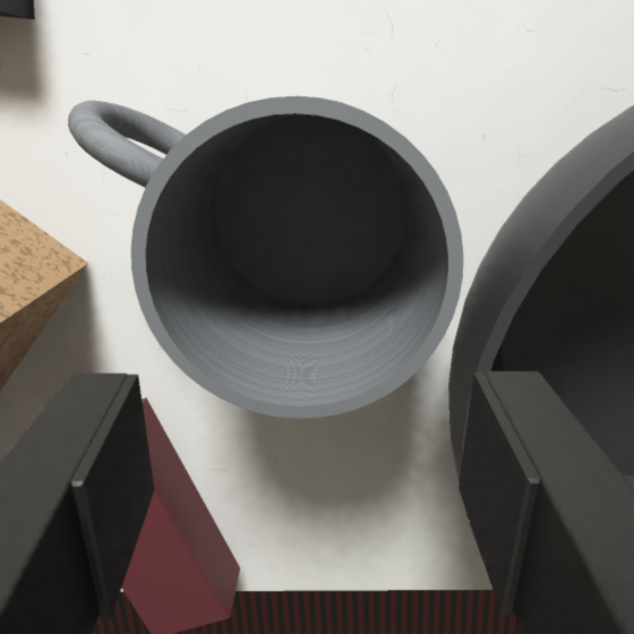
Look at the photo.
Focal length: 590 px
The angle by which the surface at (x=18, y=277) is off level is 90 deg.
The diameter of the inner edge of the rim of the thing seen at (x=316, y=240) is 83 mm.
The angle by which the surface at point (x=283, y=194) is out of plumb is 90 deg.
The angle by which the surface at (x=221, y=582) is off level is 90 deg.
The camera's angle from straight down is 21 deg.
